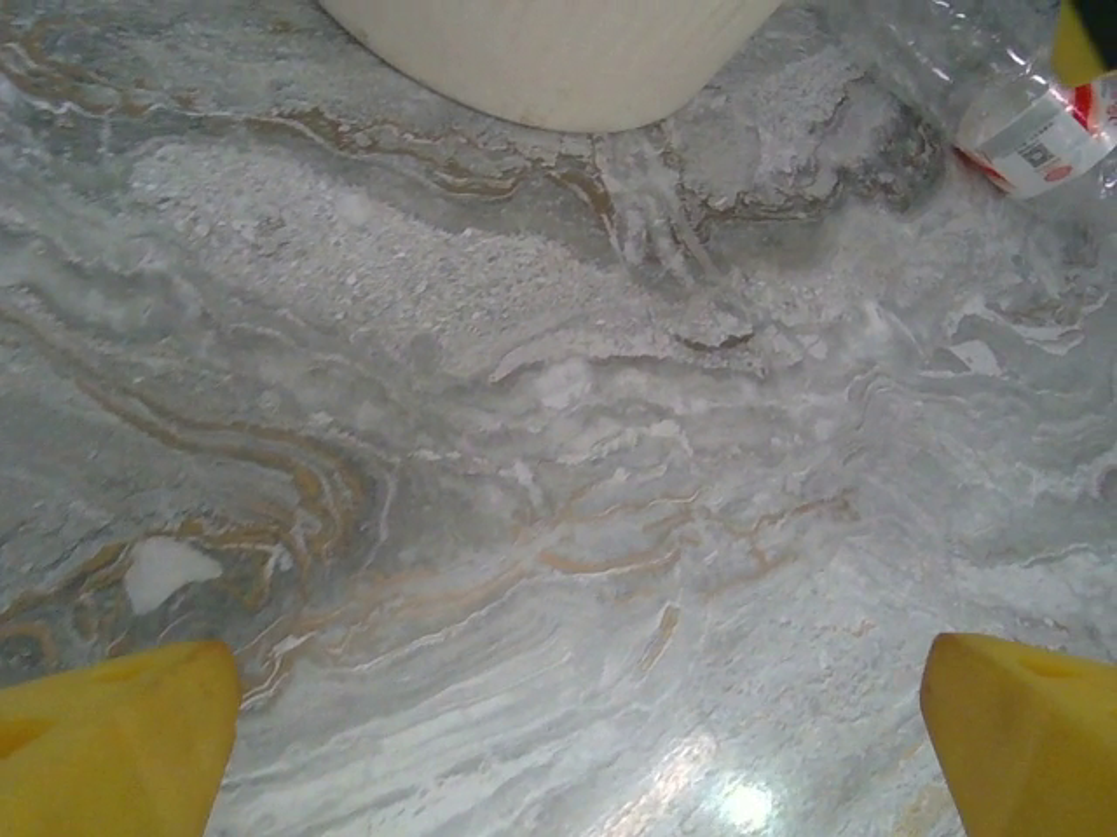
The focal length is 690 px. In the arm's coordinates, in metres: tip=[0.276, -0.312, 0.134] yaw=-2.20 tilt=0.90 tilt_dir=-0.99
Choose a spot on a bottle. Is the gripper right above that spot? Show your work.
Bottle: at (971, 68)
Where the gripper would land: (406, 683)
Offset right in the picture: about 0.259 m
Offset up in the picture: about 0.304 m
Picture right, in the arm's axes = (cos(yaw), sin(yaw)) = (cos(-2.20), sin(-2.20)) = (-0.589, -0.808)
Picture up, in the arm's axes = (-sin(yaw), cos(yaw)) = (0.808, -0.589)
Move = offset right * picture right + offset up * picture up = 0.259 * (-0.589, -0.808) + 0.304 * (0.808, -0.589) = (0.093, -0.388) m
Goal = tip + move = (0.276, -0.312) + (0.093, -0.388) = (0.369, -0.700) m
Distance to move = sqrt(0.093^2 + (-0.388)^2) = 0.399 m
Lined up (within 0.02 m)? 0.399 >= 0.02, so no
